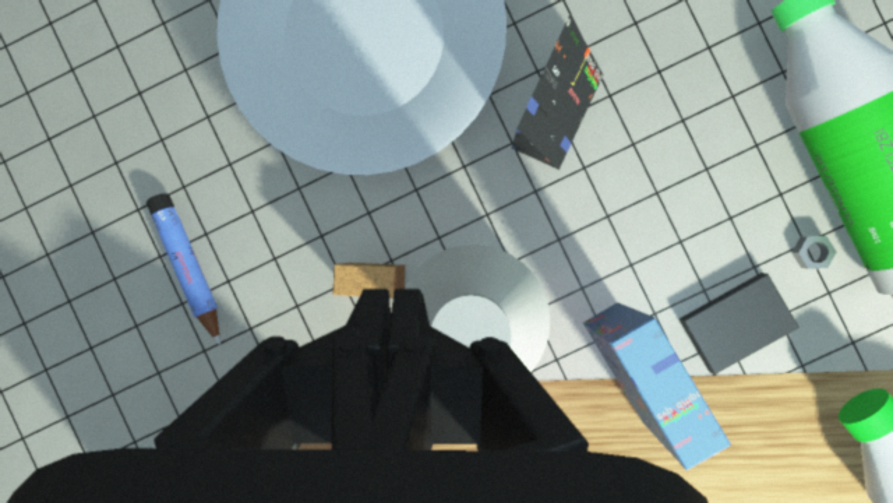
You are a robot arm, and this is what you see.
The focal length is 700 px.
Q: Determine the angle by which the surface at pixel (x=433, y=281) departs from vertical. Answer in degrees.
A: Roughly 30°.
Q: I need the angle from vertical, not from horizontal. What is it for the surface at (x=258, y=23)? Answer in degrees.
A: Roughly 71°.
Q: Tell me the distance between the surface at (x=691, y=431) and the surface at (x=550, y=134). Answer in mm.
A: Roughly 176mm.
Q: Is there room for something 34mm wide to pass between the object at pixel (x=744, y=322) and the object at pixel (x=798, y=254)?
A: No.
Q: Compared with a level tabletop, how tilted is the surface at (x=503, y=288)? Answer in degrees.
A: Roughly 60°.
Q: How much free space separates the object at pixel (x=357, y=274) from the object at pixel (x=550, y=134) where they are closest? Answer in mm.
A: Roughly 98mm.
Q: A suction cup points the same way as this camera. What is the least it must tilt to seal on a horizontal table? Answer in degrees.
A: Roughly 3°.
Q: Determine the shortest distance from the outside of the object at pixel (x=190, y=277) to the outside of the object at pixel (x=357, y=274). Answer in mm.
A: Roughly 83mm.
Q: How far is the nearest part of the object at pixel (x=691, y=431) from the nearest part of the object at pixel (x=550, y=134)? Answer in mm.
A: Roughly 89mm.
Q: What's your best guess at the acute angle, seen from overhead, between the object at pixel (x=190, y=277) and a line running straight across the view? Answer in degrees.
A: Roughly 67°.
